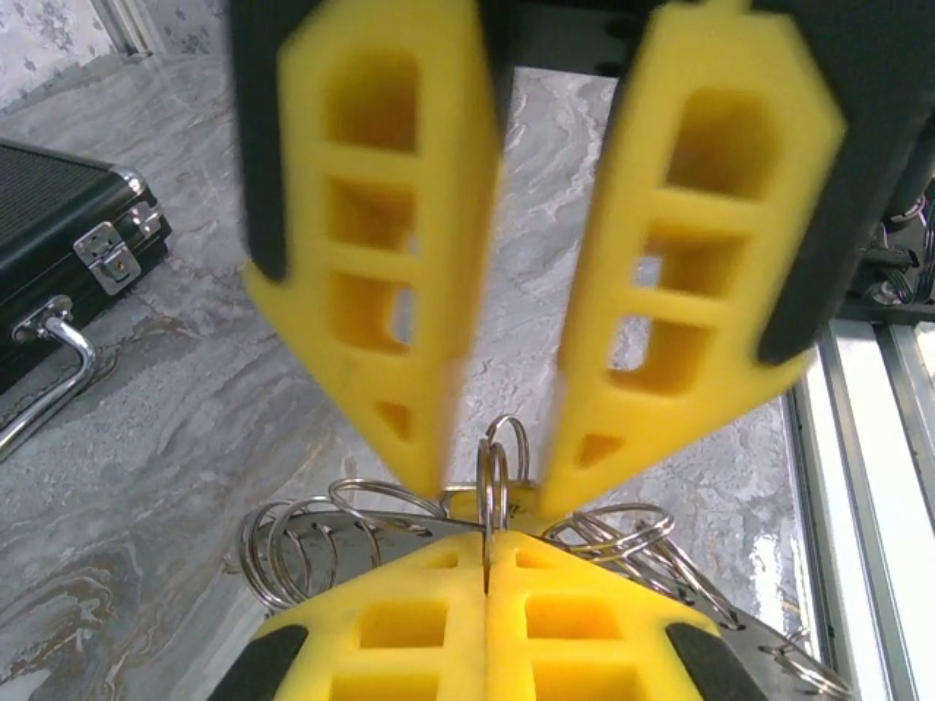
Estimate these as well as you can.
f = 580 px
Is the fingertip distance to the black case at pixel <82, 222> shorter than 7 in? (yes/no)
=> No
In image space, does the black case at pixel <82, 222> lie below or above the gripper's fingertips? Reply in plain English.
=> In the photo, the black case at pixel <82, 222> is above the gripper's fingertips.
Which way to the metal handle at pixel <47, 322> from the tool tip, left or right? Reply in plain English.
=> The lateral correction needed for the metal handle at pixel <47, 322> is to the left.
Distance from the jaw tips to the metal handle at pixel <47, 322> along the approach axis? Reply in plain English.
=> For the fingertips to be even with the metal handle at pixel <47, 322>, the arm must advance 22.0 cm.
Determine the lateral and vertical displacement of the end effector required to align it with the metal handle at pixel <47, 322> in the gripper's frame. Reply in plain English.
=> The in-plane displacement from the gripper axis to the metal handle at pixel <47, 322> amounts to 24.1 cm to the left and 4.9 cm down.
